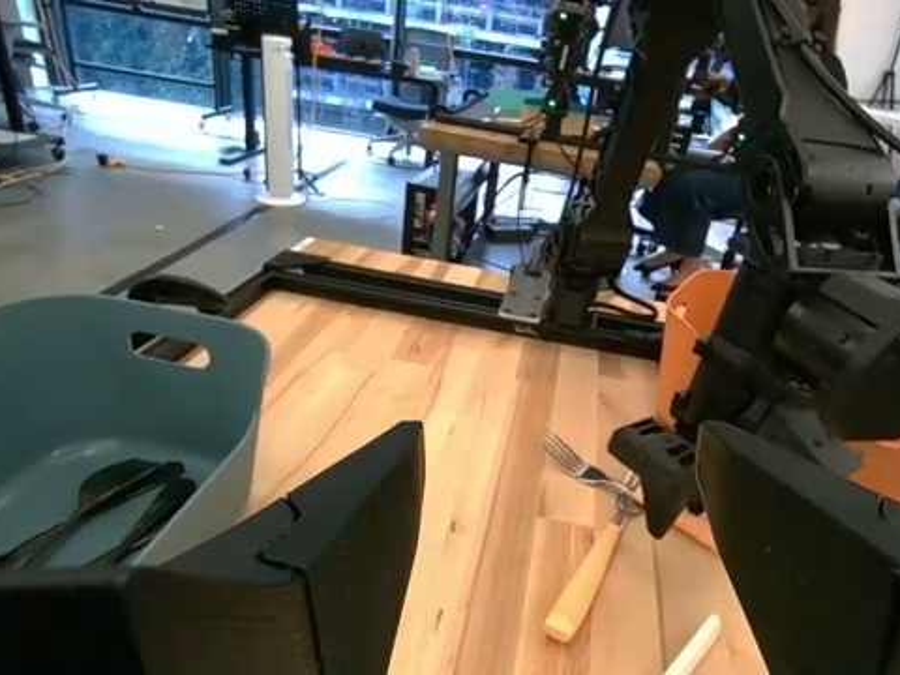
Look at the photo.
Query: The light teal bin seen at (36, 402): left or right of the hand?
Result: Left, that's it.
Query: Estimate how far the silver fork seen at (569, 460) sits to the left or right of the gripper tips. Give it in m.
Result: Just about 0.042 metres to the right.
Query: How far does the TCP still need to travel forward to reach the level of the silver fork seen at (569, 460), in m?
Result: Roughly 0.359 metres.
Query: Moving forward 0.14 metres along where it's aimed, does the hand stay short of the light teal bin? Yes or no?
Result: yes
